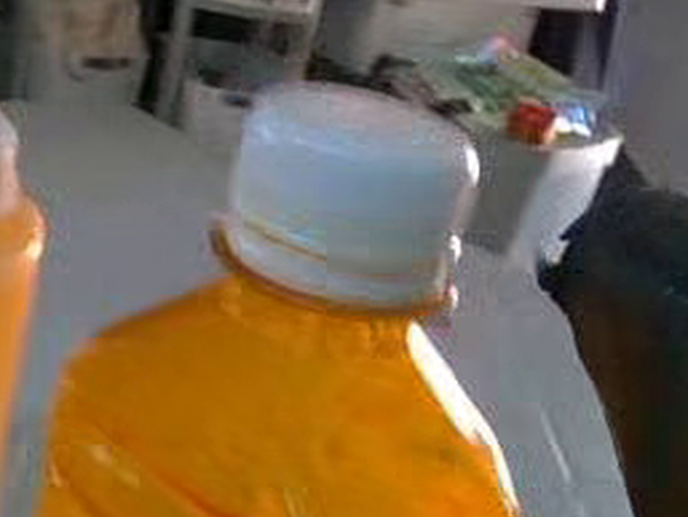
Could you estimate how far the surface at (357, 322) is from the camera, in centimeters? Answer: The surface at (357, 322) sits about 13.2 cm away.
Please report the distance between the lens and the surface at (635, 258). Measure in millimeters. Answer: Somewhere near 93 mm.
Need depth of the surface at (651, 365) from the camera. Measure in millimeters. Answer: It's roughly 90 mm from the lens.
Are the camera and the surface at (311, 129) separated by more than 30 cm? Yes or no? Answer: no
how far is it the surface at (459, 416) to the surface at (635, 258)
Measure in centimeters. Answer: It's about 5.7 cm.
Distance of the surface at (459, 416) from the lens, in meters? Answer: It's about 0.146 m away.
